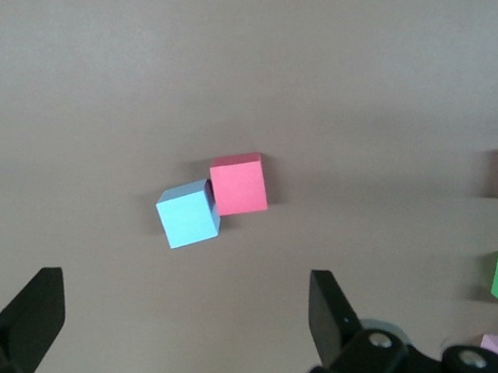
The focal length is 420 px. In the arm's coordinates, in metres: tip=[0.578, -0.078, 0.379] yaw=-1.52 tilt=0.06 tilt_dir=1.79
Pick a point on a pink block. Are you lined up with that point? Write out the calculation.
Pink block: pixel (236, 174)
Going straight down, the gripper lands at: (222, 156)
Offset right in the picture ≈ 0.017 m
Offset up in the picture ≈ -0.015 m
Picture right, in the arm's axes = (cos(yaw), sin(yaw)) = (cos(-1.52), sin(-1.52)) = (0.051, -0.999)
Picture up, in the arm's axes = (-sin(yaw), cos(yaw)) = (0.999, 0.051)
Move = offset right * picture right + offset up * picture up = 0.017 * (0.051, -0.999) + (-0.015) * (0.999, 0.051) = (-0.014, -0.018) m
New position = tip + move = (0.578, -0.078) + (-0.014, -0.018) = (0.564, -0.096) m
Length of the move = sqrt((-0.014)^2 + (-0.018)^2) = 0.023 m
Lined up (within 0.02 m)? 0.023 >= 0.02, so no
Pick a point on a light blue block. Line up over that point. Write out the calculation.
Light blue block: pixel (185, 207)
Going straight down, the gripper lands at: (222, 156)
Offset right in the picture ≈ -0.043 m
Offset up in the picture ≈ -0.055 m
Picture right, in the arm's axes = (cos(yaw), sin(yaw)) = (cos(-1.52), sin(-1.52)) = (0.051, -0.999)
Picture up, in the arm's axes = (-sin(yaw), cos(yaw)) = (0.999, 0.051)
Move = offset right * picture right + offset up * picture up = -0.043 * (0.051, -0.999) + (-0.055) * (0.999, 0.051) = (-0.057, 0.040) m
New position = tip + move = (0.578, -0.078) + (-0.057, 0.040) = (0.521, -0.038) m
Length of the move = sqrt((-0.057)^2 + 0.040^2) = 0.070 m
Lined up before moving (within 0.02 m)? 0.070 >= 0.02, so no
